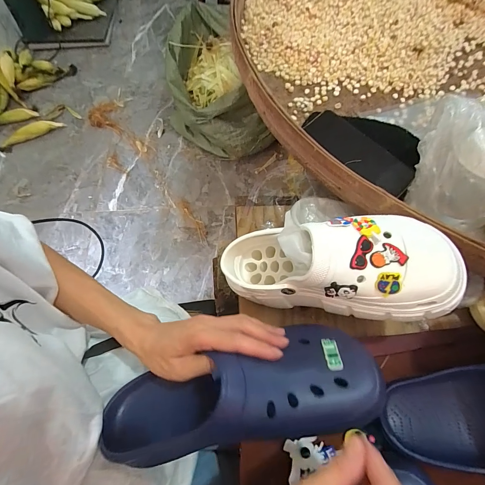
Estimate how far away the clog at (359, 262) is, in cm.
31.4
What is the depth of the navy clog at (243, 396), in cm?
28.2
